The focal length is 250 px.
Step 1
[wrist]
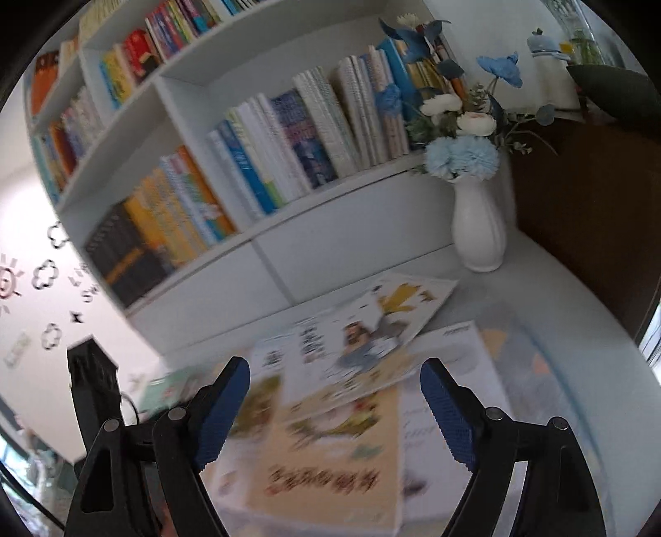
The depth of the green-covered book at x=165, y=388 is 43.8 centimetres.
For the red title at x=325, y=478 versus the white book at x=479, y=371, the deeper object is the white book.
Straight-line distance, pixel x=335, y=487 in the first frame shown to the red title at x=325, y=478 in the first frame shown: 1.3 centimetres.
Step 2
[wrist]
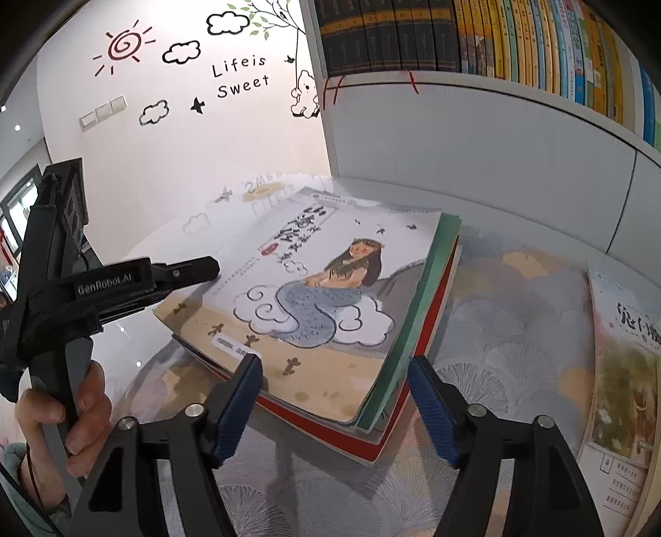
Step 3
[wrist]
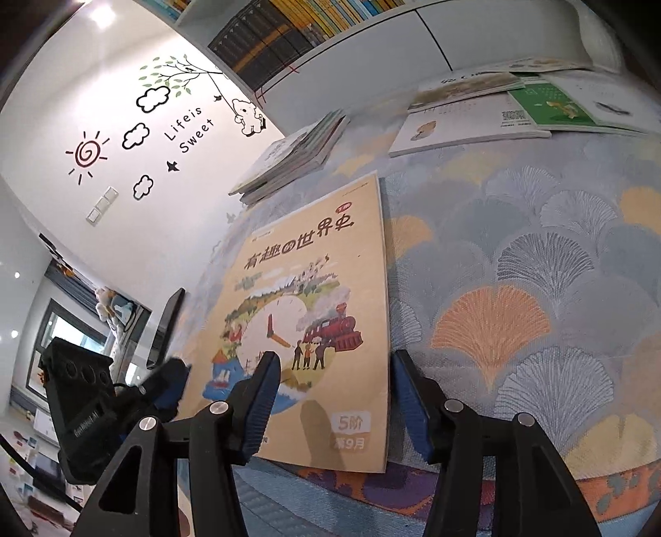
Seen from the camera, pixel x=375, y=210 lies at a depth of 18.0 centimetres.
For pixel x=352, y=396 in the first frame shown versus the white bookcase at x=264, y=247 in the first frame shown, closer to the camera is pixel x=352, y=396 in the first frame shown.
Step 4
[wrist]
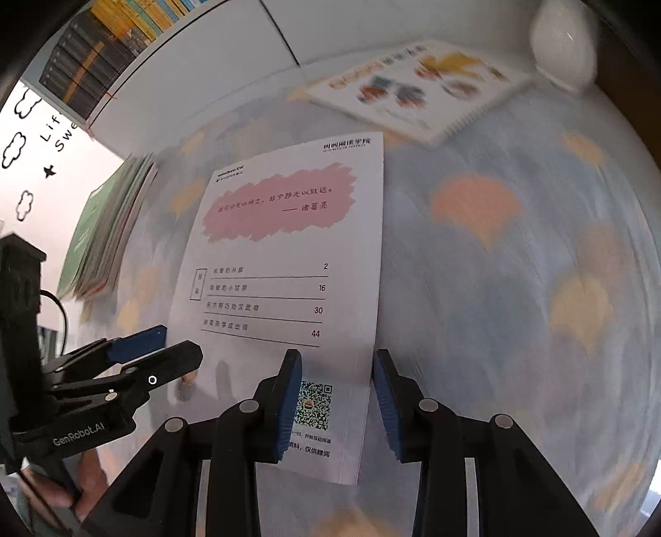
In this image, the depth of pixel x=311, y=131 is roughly 20.9 centimetres.
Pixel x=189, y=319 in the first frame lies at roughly 54.7 centimetres from the camera.
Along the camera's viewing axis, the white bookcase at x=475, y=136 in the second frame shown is 24.7 centimetres out.
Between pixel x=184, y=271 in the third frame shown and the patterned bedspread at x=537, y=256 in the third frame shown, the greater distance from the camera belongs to pixel x=184, y=271 in the third frame shown.
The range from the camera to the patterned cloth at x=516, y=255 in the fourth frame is 12.2 centimetres.
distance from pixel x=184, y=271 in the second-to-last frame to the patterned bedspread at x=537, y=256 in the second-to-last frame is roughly 166.7 centimetres
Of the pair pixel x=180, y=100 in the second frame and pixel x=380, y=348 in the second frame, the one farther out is pixel x=180, y=100 in the second frame.
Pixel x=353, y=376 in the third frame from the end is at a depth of 11.2 centimetres.
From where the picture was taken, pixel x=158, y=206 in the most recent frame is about 27.0 centimetres away.
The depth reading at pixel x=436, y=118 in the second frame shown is 26.2 centimetres.
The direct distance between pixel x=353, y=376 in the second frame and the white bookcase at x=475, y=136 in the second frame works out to 32.7 centimetres.
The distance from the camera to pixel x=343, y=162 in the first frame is 41.3 centimetres.
